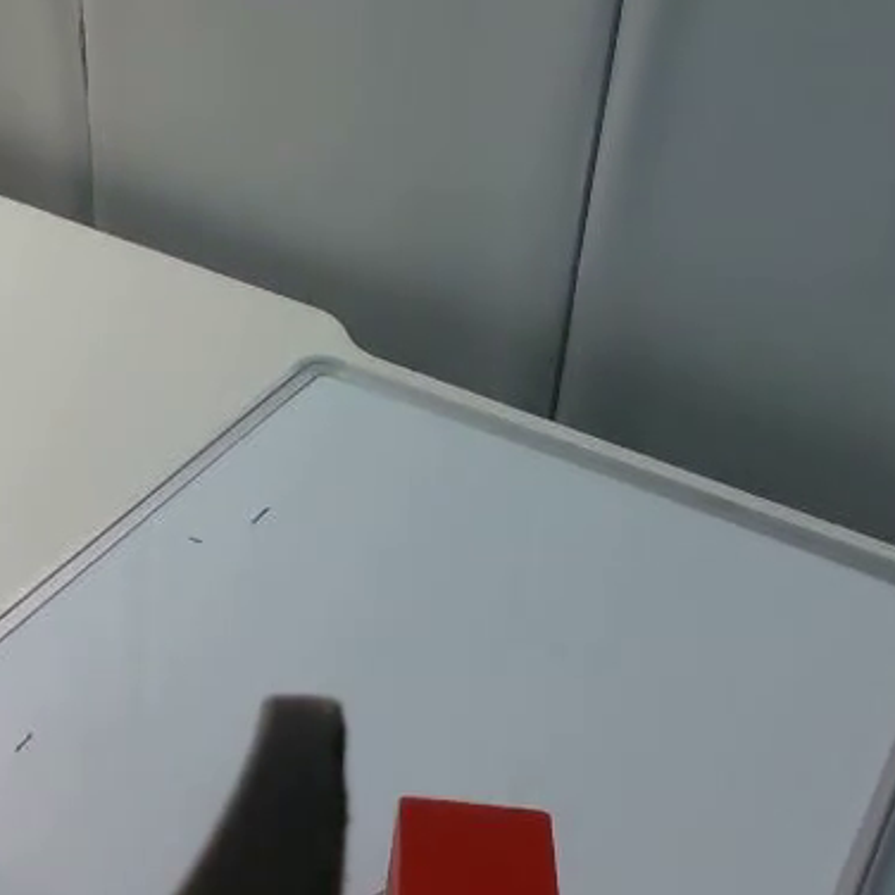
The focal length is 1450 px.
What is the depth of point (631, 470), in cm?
79.5
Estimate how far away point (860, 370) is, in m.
0.794
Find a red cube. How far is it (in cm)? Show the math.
Location: (472, 865)
Opposite edges: (391, 870), (553, 870)
Span in pixels = 553 - 391 = 162 px
Physical span ≈ 5.0 cm
Distance from the camera = focal length * physical span / span in pixels = 1450 * 5.0 / 162 = 44.8 cm
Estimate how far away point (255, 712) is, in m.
0.643
